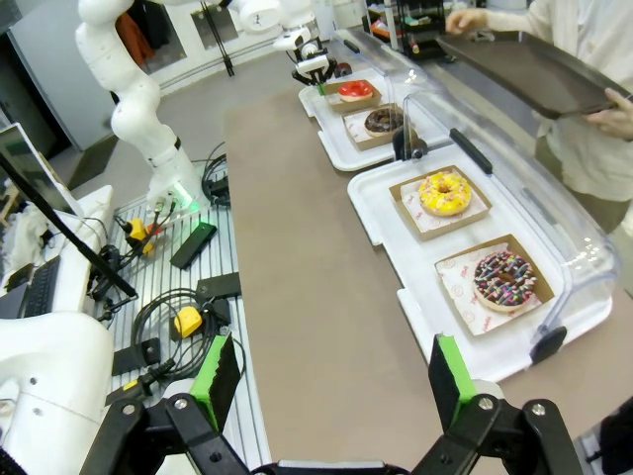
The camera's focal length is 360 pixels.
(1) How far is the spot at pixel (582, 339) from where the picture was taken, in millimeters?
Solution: 407 millimeters.
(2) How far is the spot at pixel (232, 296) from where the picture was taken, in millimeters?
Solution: 798 millimeters.
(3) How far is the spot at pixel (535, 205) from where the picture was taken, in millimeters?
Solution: 343 millimeters.
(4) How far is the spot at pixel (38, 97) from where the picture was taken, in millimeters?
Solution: 3260 millimeters.
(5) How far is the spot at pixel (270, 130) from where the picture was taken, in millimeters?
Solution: 949 millimeters.
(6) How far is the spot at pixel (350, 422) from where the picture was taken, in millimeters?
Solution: 436 millimeters.
